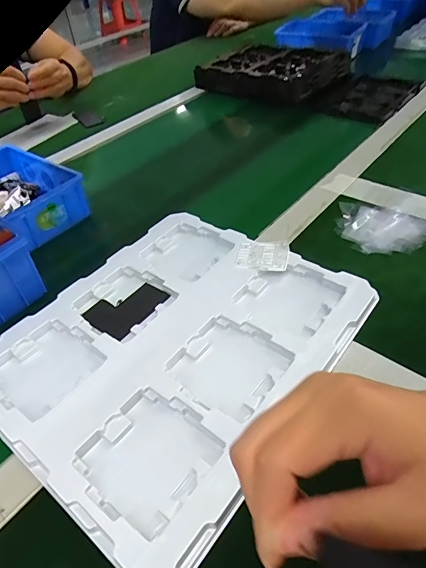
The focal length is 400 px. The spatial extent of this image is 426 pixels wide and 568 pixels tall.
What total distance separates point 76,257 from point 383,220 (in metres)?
0.439

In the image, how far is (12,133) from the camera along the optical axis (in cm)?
81.1

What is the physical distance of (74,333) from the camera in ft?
1.331

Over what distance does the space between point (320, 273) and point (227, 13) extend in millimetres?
912

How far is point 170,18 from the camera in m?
1.246

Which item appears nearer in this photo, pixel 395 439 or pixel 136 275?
pixel 395 439

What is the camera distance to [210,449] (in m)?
0.302

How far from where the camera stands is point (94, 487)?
28.9cm

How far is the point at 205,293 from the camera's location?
41.9 cm

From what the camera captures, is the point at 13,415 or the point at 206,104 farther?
the point at 206,104

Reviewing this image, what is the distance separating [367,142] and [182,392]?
20.05 inches

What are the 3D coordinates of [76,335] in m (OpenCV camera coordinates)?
(-0.139, 0.053, 0.405)

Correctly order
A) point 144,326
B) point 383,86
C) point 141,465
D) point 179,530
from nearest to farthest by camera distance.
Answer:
point 179,530, point 141,465, point 144,326, point 383,86

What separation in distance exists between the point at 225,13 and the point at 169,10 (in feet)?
0.987

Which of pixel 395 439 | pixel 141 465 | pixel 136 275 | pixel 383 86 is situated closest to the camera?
pixel 395 439

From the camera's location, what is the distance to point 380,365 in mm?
356

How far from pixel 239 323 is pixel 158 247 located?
16.3 centimetres

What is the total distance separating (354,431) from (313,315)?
0.806 ft

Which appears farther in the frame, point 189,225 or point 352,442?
point 189,225

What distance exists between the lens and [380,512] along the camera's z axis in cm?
14.5

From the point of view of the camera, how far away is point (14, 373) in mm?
380

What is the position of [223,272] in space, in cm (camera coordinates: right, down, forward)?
(1.2, -1.3, 44.2)

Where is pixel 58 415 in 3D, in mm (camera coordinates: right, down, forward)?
(-129, 110, 333)
